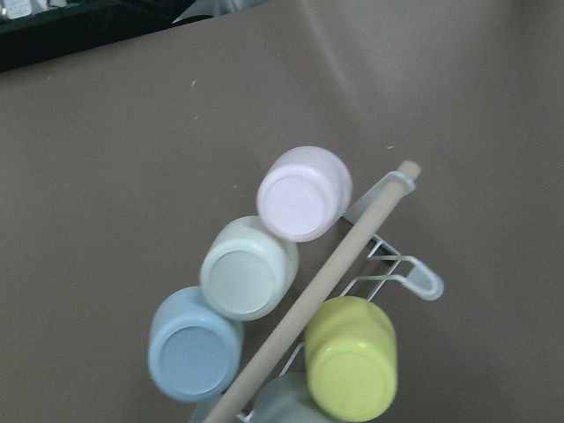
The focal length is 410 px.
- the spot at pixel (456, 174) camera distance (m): 0.438
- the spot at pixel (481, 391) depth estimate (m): 0.406
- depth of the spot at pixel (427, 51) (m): 0.459
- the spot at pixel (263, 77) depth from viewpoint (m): 0.468
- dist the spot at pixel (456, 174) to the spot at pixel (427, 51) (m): 0.143
